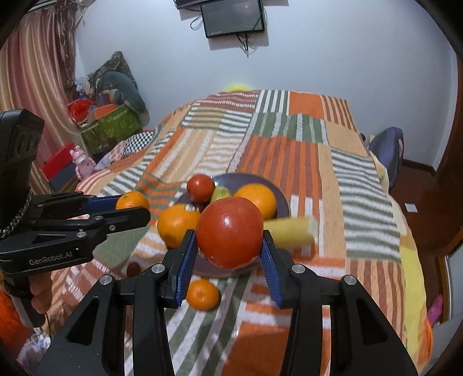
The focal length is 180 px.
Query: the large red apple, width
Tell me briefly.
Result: The large red apple: about 43 mm.
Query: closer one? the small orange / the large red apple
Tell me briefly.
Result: Closer: the large red apple
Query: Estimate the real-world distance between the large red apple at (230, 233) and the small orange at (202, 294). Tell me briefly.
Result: 110 mm
